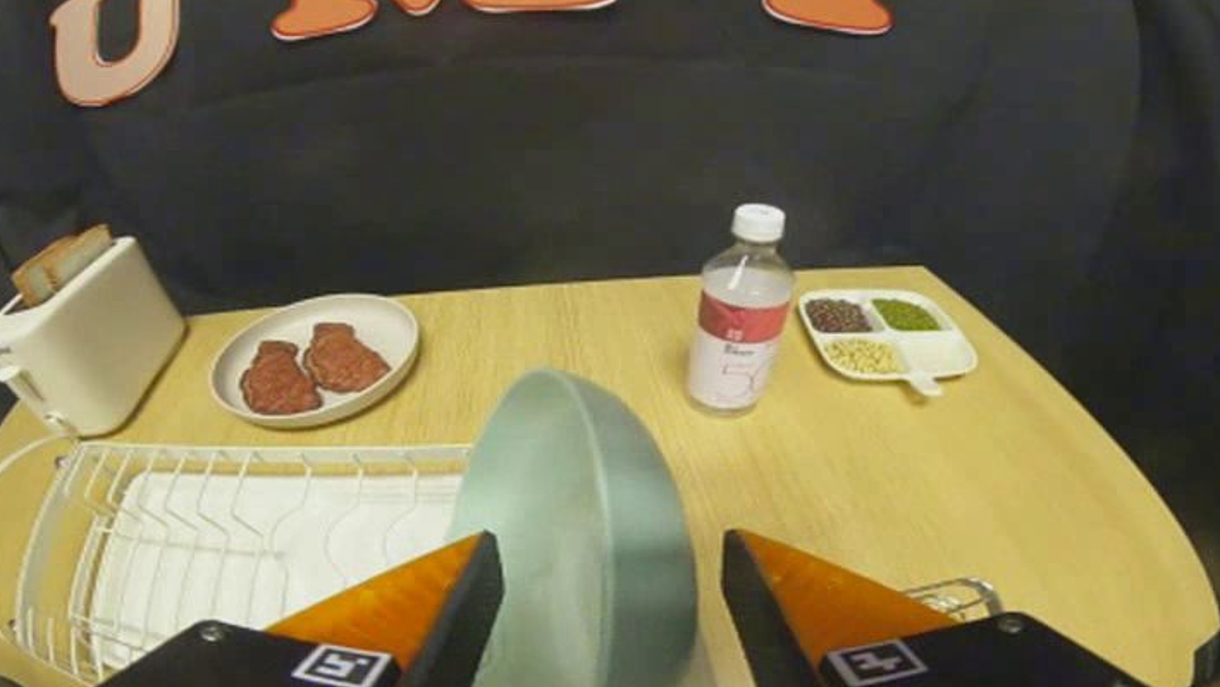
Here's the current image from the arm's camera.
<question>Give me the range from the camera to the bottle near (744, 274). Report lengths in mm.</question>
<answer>337</answer>
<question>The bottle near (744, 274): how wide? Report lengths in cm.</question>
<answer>5.6</answer>
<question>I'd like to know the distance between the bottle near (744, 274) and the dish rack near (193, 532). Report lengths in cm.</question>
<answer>42.3</answer>
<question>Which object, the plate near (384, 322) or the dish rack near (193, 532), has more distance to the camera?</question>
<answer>plate</answer>
